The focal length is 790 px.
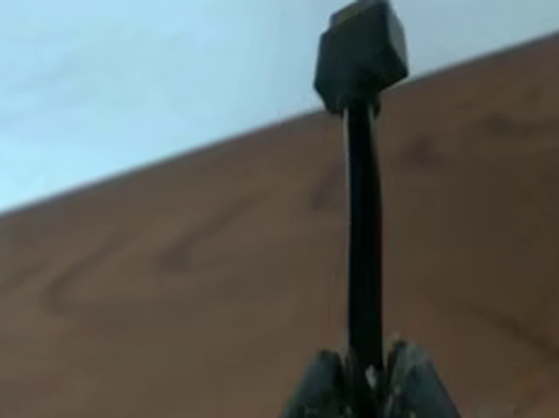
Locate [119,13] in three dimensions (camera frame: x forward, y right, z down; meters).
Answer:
(0.588, -0.118, -0.147)

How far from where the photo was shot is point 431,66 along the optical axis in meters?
0.705

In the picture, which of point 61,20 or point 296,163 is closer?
point 61,20

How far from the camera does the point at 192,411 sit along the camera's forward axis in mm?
619

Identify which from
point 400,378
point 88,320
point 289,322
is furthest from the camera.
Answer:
point 88,320

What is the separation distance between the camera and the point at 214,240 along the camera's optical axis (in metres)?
0.688

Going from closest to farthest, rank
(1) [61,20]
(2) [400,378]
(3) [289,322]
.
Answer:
(2) [400,378] → (1) [61,20] → (3) [289,322]

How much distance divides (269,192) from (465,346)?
0.718ft

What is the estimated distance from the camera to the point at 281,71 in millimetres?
669

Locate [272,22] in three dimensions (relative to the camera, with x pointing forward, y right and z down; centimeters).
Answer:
(62.2, -0.5, -15.0)

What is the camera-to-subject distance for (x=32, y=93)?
2.093 feet

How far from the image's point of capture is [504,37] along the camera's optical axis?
68.8cm

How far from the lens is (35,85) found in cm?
63.1

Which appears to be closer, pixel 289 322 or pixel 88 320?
pixel 289 322

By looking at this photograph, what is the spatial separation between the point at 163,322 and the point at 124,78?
0.201m

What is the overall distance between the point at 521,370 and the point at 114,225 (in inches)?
14.61

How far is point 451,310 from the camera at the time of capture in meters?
0.604

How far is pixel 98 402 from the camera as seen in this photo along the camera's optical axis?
2.107 ft

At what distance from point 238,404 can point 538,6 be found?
1.372ft

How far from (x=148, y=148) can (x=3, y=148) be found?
121 millimetres

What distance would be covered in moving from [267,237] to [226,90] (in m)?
0.131

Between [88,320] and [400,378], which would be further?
[88,320]

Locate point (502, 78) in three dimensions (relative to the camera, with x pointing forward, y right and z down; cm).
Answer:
(69.8, 20.5, -12.0)
